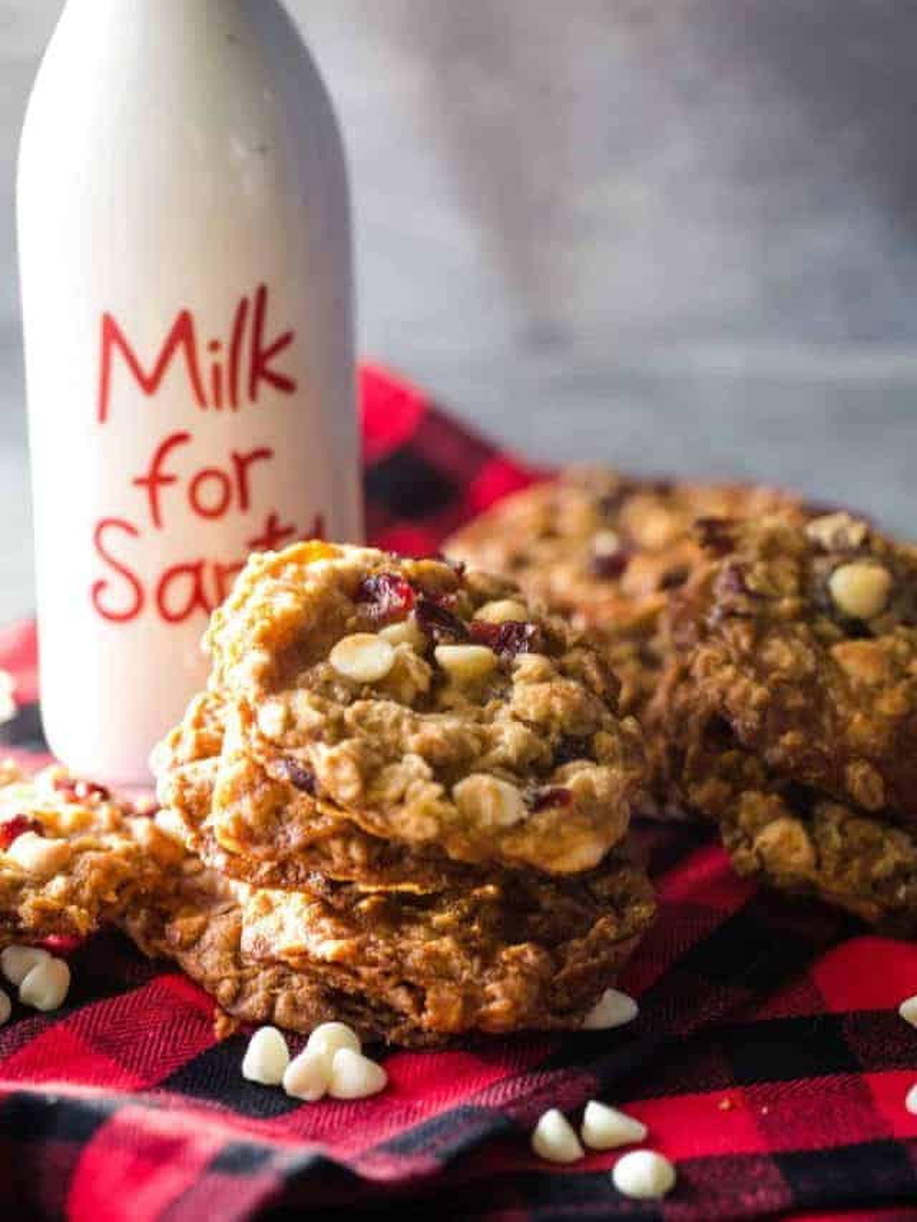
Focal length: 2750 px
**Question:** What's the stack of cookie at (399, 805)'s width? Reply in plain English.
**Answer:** Around 9 centimeters, I'd say.

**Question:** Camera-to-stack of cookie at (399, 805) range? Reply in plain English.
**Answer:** That's 46 centimeters.

